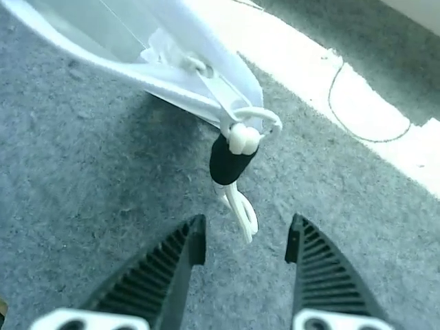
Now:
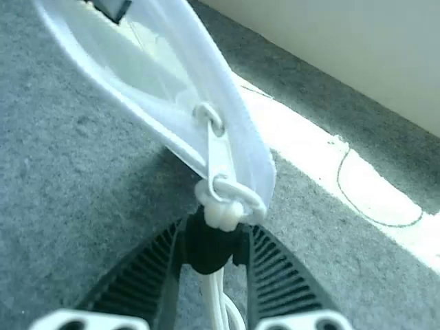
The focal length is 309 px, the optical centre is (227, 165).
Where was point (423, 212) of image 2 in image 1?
[411, 124]
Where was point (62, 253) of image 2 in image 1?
[84, 195]
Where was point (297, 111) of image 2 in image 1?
[291, 23]
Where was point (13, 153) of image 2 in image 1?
[18, 106]
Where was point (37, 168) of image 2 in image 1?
[43, 119]
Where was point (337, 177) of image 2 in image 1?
[328, 96]
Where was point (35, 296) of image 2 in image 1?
[71, 233]
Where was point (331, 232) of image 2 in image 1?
[319, 153]
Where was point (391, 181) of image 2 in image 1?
[383, 95]
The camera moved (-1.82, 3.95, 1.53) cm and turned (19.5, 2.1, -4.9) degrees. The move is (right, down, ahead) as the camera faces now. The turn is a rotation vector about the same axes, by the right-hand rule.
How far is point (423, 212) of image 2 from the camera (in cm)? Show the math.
Match in image 1: (411, 124)
Lens distortion: small
Corrected for the turn = (411, 124) rotated by (-19.5, -2.1, 4.9) degrees = (398, 246)
Shift in y = 246 - 212 = 34 px
Pixels from centre = 246 - 165 = 81 px
Depth = (focal length * move down - pixels from centre * move ahead) / shift = (309 * 3.95 - 81 * 1.53) / 34 = (1220.55 - 123.93) / 34 = 1096.62 / 34 = 32.3 cm
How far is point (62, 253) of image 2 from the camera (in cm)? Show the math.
Match in image 1: (84, 195)
Lens distortion: small
Corrected for the turn = (84, 195) rotated by (-19.5, -2.1, 4.9) degrees = (49, 296)
Shift in y = 296 - 253 = 43 px
Pixels from centre = 296 - 165 = 131 px
Depth = (focal length * move down - pixels from centre * move ahead) / shift = (309 * 3.95 - 131 * 1.53) / 43 = (1220.55 - 200.43) / 43 = 1020.12 / 43 = 23.7 cm
